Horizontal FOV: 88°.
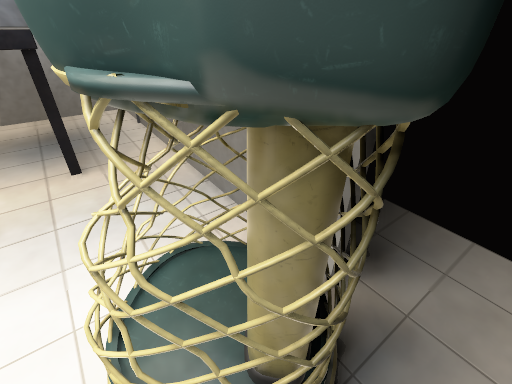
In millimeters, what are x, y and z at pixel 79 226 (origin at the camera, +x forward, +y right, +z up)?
(1261, -834, -163)

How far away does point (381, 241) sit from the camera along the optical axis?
47.45 inches

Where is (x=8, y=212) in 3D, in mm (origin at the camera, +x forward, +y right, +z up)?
(1344, -1246, -103)

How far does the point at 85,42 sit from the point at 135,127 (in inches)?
97.34

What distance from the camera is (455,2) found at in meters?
0.139

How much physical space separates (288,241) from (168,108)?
0.198 metres

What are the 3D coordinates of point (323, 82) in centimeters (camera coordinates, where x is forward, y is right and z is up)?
(16.6, 4.2, 6.8)

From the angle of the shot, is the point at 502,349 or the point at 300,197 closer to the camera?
the point at 300,197

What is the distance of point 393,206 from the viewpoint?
143.9cm

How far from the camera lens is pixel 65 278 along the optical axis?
1.007 meters

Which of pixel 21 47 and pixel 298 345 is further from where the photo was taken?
pixel 21 47

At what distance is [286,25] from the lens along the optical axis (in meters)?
0.151

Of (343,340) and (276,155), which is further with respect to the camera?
(343,340)

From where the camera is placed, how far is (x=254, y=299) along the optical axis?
28.8 centimetres

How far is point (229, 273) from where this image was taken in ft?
2.500

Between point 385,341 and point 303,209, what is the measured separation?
77.2cm

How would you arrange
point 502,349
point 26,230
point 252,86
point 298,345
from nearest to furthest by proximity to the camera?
point 252,86 → point 298,345 → point 502,349 → point 26,230

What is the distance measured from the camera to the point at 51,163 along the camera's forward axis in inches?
71.14

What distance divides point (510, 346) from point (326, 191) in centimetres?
100.2

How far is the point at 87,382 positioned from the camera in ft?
2.360

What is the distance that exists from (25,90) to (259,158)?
3.105m

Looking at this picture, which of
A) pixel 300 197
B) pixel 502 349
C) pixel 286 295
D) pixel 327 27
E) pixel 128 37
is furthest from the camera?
pixel 502 349

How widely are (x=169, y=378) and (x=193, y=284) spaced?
228mm
